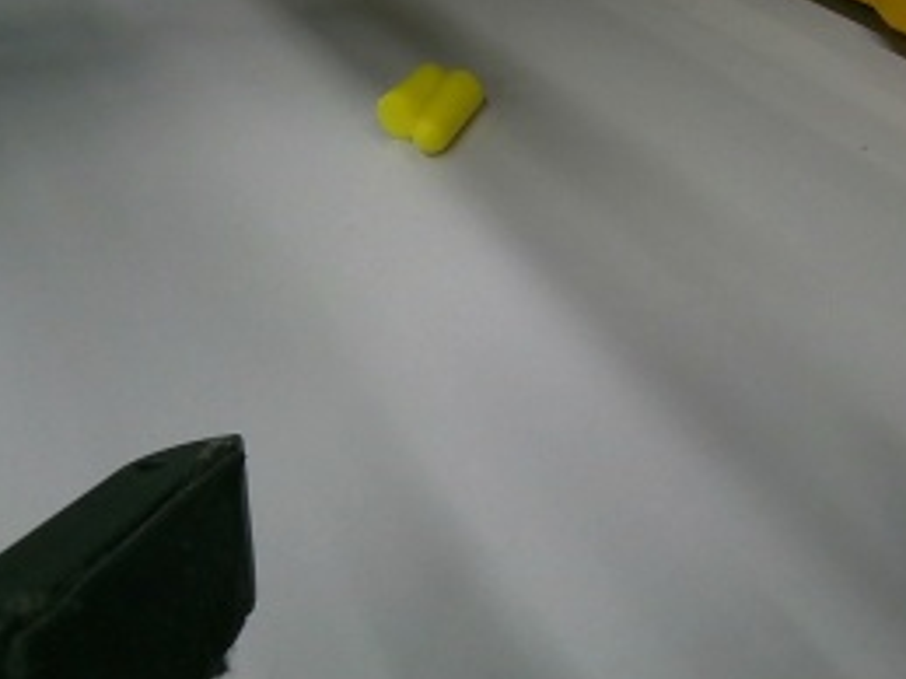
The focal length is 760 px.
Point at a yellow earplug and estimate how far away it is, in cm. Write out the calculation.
Location: (428, 106)
Edges: (401, 139), (456, 70)
Span in pixels = sqrt((456 - 401)^2 + (139 - 70)^2) = 88 px
Real span ≈ 2.4 cm
Distance from the camera = focal length * real span / span in pixels = 760 * 2.4 / 88 = 20.7 cm
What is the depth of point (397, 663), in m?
0.130
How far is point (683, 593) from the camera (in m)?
0.131
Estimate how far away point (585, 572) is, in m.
0.136
